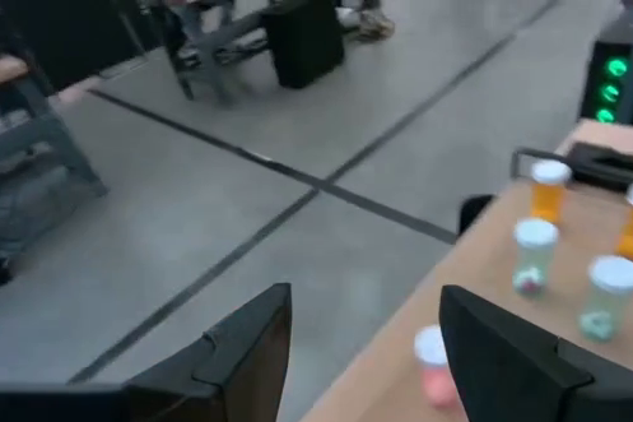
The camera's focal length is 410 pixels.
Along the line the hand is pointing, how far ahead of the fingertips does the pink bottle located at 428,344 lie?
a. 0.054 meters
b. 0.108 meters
b.
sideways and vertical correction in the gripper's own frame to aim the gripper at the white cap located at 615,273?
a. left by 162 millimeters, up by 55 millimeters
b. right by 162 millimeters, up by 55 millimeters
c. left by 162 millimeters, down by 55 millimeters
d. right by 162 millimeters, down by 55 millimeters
d.
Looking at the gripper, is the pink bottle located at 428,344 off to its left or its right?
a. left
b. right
b.
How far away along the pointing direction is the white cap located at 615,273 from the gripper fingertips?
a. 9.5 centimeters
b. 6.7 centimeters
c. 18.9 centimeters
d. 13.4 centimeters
d.
